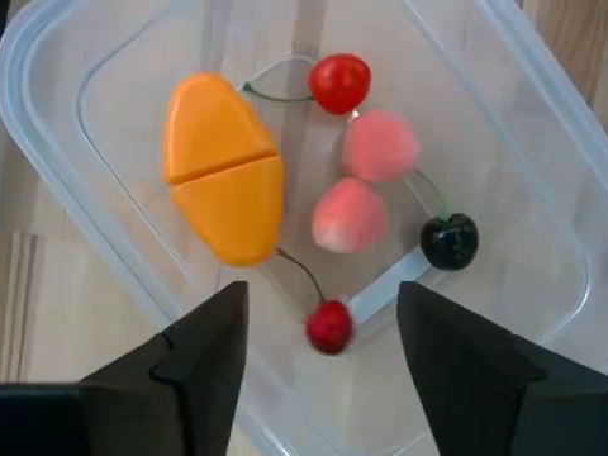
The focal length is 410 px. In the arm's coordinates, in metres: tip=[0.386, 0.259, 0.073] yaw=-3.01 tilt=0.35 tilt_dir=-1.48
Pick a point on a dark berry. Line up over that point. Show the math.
Dark berry: pixel (446, 241)
Going straight down, the gripper lands at: (313, 272)
Error right in the image ≈ 0.054 m
Error up in the image ≈ 0.015 m
Image right, in the arm's axes = (cos(yaw), sin(yaw)) = (cos(-3.01), sin(-3.01)) = (-0.991, -0.131)
Image up, in the arm's axes = (-sin(yaw), cos(yaw)) = (0.131, -0.991)
Move = error right × image right + error up × image up = 0.054 × (-0.991, -0.131) + 0.015 × (0.131, -0.991) = (-0.052, -0.022) m
Goal = tip + move = (0.386, 0.259) + (-0.052, -0.022) = (0.334, 0.237) m
Length of the move = √((-0.052)² + (-0.022)²) = 0.056 m
Already lined up (within 0.02 m)? 0.056 ≥ 0.02, so no
